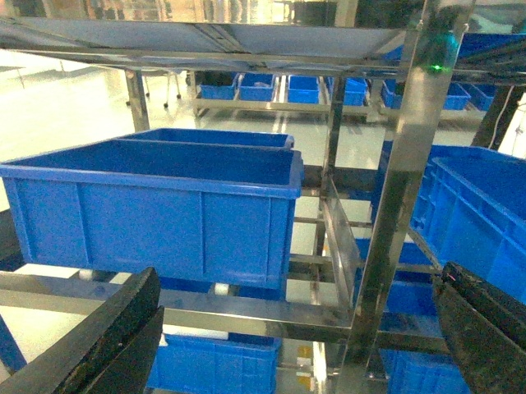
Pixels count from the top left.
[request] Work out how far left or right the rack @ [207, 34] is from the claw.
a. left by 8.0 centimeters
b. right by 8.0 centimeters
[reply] a
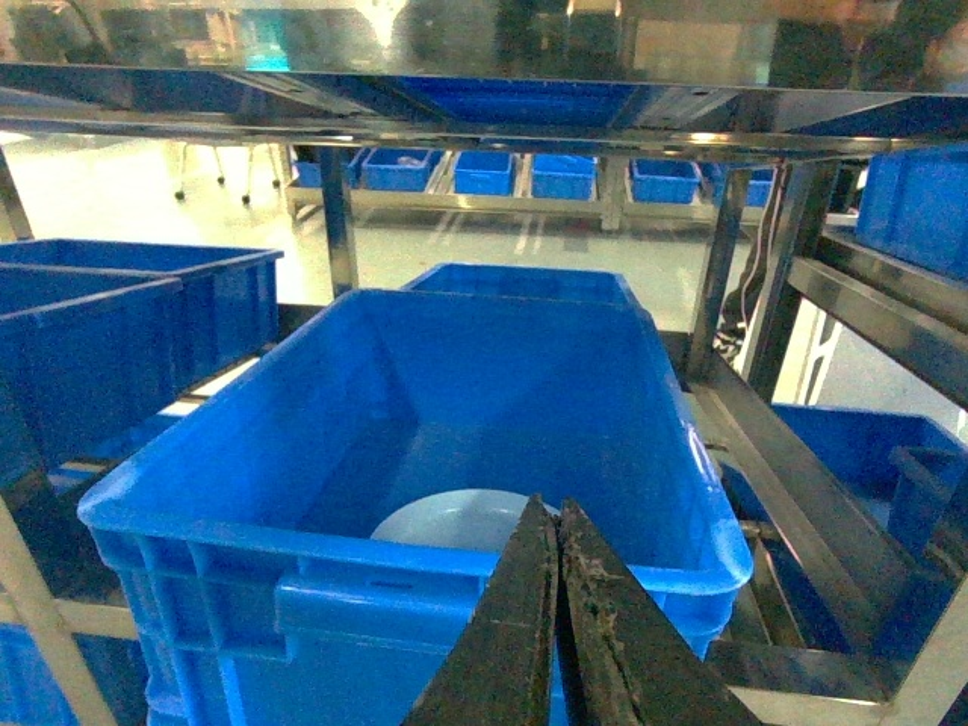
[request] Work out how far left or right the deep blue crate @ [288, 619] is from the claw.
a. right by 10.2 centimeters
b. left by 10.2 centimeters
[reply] b
